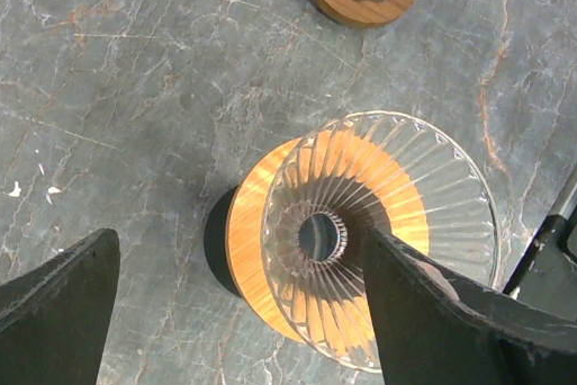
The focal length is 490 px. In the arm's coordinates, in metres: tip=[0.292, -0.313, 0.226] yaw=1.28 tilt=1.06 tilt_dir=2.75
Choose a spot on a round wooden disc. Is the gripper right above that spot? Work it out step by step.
Round wooden disc: at (364, 12)
Going straight down, the gripper lands at: (189, 250)
Error right in the picture: about 0.134 m
Error up in the picture: about 0.184 m
Picture right, in the arm's axes = (cos(yaw), sin(yaw)) = (cos(1.28), sin(1.28)) = (0.287, 0.958)
Picture up, in the arm's axes = (-sin(yaw), cos(yaw)) = (-0.958, 0.287)
Move = error right * picture right + error up * picture up = 0.134 * (0.287, 0.958) + 0.184 * (-0.958, 0.287) = (-0.138, 0.181) m
Goal = tip + move = (0.292, -0.313) + (-0.138, 0.181) = (0.154, -0.132) m
Distance to move = sqrt((-0.138)^2 + 0.181^2) = 0.228 m
Lined up (within 0.02 m)? 0.228 >= 0.02, so no
